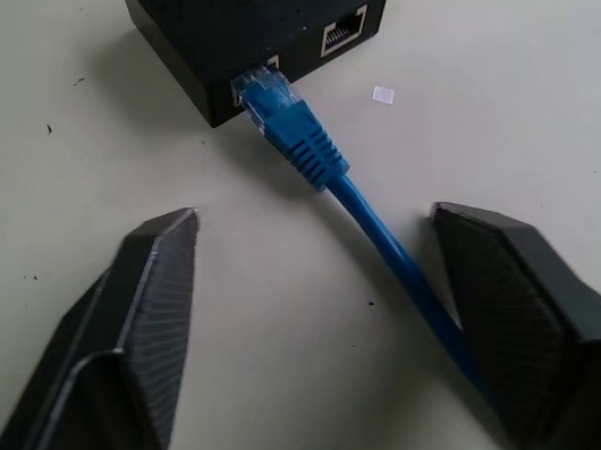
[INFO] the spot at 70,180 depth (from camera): 10.5 centimeters
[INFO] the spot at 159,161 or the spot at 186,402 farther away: the spot at 159,161
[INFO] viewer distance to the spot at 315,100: 11.5 centimeters
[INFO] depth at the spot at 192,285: 9.5 centimeters
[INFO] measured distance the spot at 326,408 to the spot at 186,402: 2.7 centimeters
